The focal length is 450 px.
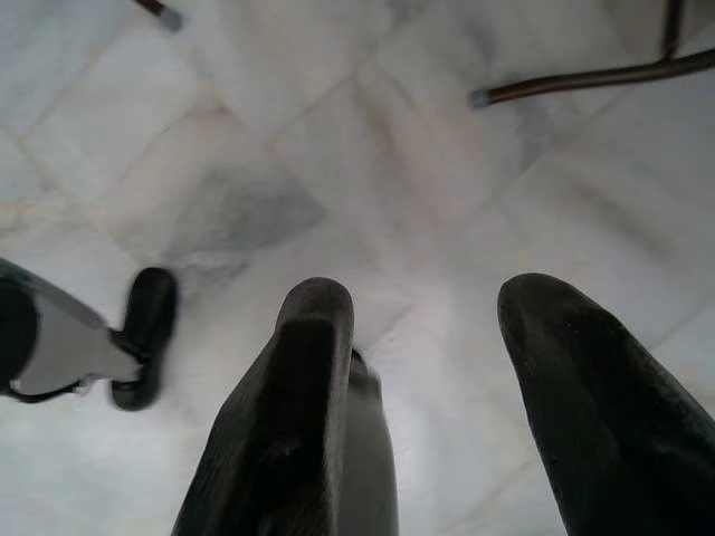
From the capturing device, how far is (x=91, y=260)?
25.01 inches

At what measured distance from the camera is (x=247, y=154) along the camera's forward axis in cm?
64.8

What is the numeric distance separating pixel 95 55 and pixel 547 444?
772 millimetres

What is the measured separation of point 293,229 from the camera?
0.645 metres

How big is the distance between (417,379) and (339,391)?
59.7cm

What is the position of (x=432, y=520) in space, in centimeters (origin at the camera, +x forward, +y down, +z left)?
(63.2, 36.2, -10.5)

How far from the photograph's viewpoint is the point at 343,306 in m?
0.094

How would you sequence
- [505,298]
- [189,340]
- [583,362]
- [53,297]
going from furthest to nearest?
1. [189,340]
2. [53,297]
3. [505,298]
4. [583,362]

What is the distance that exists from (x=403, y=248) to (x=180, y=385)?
368mm

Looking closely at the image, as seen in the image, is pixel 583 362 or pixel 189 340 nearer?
pixel 583 362

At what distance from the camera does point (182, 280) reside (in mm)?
636

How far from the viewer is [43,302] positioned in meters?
0.345

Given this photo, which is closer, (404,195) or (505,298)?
(505,298)

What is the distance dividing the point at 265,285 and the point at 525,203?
394mm

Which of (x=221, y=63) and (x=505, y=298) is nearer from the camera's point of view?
(x=505, y=298)

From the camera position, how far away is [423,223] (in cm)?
65.2

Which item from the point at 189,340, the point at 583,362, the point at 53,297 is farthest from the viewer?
the point at 189,340

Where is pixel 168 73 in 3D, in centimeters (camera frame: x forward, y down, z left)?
(64.6, -27.5, 27.4)

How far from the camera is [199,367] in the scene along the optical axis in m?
0.629

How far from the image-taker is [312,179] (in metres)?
0.650

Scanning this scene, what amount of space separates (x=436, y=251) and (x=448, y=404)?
0.717ft

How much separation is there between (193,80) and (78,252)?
0.295 metres

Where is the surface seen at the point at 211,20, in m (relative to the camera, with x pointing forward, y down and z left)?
(0.648, -0.352, 0.212)
